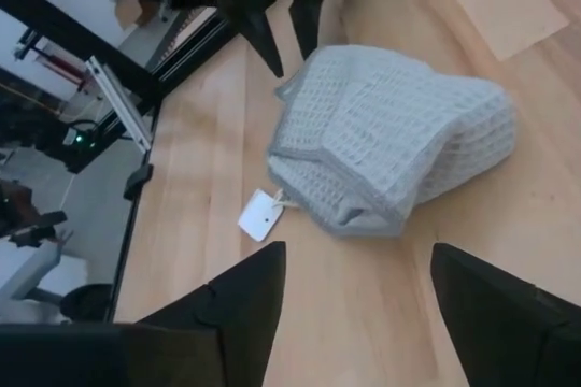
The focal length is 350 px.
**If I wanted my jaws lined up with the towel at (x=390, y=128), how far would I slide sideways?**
Right: 0.7 inches.

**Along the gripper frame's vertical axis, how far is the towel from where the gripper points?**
Up: 1.0 inches.

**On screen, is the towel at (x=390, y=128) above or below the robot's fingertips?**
Above.

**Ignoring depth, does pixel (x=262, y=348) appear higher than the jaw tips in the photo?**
No.

